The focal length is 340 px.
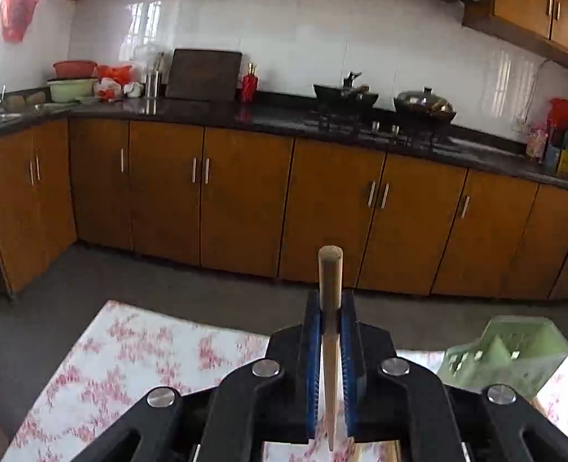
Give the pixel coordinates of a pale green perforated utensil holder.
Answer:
[508,356]

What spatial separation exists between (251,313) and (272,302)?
0.422ft

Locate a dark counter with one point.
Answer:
[277, 114]

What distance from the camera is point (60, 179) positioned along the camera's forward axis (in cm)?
140.9

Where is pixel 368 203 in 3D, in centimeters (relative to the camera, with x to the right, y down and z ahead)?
(35.0, -11.5, 138.9)

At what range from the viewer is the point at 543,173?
4.273 ft

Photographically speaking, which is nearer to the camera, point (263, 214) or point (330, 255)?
point (330, 255)

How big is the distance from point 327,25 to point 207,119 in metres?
0.877

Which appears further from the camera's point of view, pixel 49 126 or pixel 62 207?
pixel 62 207

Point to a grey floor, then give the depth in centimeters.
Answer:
(177, 282), 155.2 centimeters

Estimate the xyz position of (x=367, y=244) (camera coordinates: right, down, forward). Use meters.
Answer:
(0.367, 0.062, 1.474)

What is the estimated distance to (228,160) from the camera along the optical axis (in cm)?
137.1

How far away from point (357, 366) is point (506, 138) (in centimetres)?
215.8

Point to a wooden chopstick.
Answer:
(330, 282)

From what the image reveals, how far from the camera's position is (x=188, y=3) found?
159.4 cm

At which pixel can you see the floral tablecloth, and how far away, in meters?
(133, 364), 0.364 meters

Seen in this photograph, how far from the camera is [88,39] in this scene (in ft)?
5.639

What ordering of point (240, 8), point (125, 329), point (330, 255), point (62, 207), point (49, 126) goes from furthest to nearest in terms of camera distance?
point (240, 8)
point (62, 207)
point (49, 126)
point (125, 329)
point (330, 255)

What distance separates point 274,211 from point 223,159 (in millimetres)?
308

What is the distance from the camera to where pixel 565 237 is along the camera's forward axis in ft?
4.378

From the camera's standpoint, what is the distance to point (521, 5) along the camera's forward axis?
3.515 feet

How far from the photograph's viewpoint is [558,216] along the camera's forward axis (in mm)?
1294
